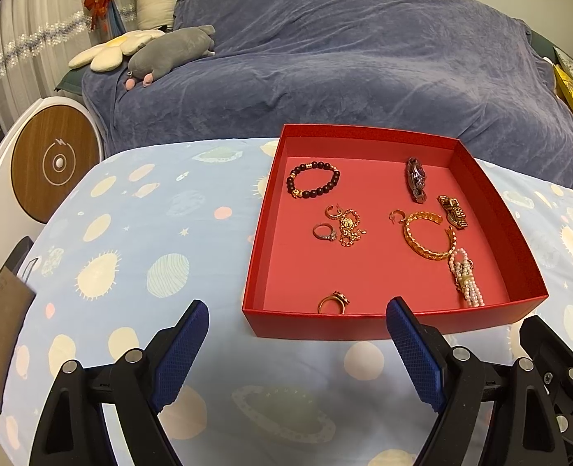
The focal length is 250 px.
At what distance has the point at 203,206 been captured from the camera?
0.282 metres

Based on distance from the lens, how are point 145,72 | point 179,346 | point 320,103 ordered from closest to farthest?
1. point 179,346
2. point 320,103
3. point 145,72

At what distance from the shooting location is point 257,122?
762 millimetres

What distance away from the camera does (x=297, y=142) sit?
1.022ft

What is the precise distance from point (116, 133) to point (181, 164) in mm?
802

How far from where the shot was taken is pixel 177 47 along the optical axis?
783 mm

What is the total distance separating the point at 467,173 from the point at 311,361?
0.932 feet

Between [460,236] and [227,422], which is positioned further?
[460,236]

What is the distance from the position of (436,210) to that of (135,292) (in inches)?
12.88

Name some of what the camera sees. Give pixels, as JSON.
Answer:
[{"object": "dark bead bracelet", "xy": [312, 179]}, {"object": "red tray", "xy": [379, 325]}, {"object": "ring", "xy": [332, 304]}, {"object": "gold bangle", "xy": [430, 235]}]

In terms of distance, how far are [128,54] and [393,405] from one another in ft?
4.305

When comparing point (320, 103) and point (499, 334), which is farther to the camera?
point (320, 103)

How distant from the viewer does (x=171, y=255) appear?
23.8cm

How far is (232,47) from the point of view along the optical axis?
3.134ft

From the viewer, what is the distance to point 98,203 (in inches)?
12.29

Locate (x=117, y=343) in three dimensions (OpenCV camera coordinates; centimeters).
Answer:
(-15.2, 9.7, 17.6)

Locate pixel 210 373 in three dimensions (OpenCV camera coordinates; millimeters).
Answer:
(-57, 103, 162)

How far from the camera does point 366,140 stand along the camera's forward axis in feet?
0.977
